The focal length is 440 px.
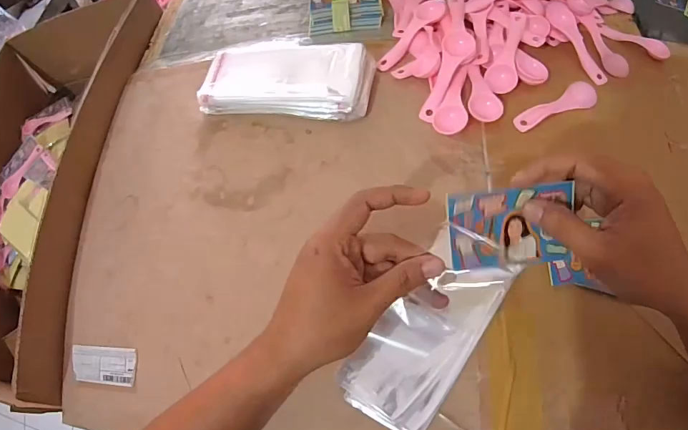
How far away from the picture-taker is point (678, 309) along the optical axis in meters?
0.224

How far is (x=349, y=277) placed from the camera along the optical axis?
29.1 centimetres

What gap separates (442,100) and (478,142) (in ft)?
0.186

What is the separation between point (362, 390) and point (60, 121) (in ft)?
2.333

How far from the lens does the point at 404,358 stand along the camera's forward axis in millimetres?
350

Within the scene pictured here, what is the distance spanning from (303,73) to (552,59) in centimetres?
28.8

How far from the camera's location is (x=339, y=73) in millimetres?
449

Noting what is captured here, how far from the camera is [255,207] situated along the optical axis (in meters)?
0.435

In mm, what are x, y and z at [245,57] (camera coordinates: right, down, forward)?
(-117, -182, 480)

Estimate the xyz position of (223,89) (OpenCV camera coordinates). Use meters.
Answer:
(-0.136, -0.139, 0.466)

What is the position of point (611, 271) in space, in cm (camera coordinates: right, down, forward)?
(16.6, 3.5, 23.8)

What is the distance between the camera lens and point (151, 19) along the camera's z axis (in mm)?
590

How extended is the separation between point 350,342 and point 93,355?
0.978 ft

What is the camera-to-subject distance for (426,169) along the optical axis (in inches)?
16.48

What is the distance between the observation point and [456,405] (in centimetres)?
33.2

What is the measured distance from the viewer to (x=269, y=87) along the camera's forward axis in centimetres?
45.4

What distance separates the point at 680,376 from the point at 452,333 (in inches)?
9.25
